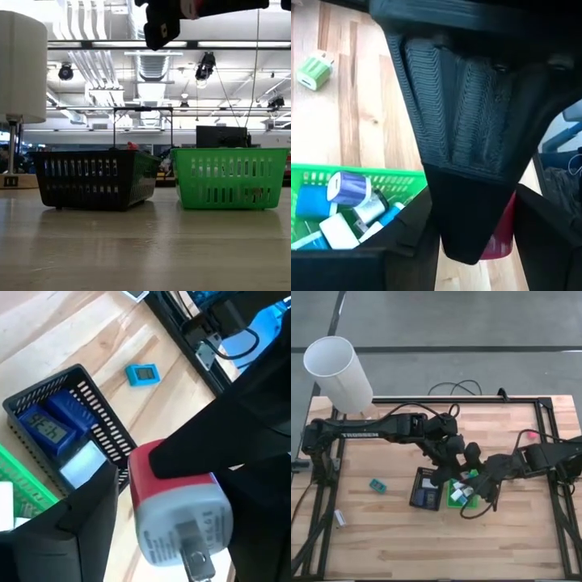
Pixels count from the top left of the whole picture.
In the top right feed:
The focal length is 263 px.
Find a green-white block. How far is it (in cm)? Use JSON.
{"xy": [314, 72], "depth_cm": 33.0}
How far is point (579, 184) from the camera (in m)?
0.773
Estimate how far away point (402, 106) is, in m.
0.401
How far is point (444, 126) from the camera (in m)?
0.065
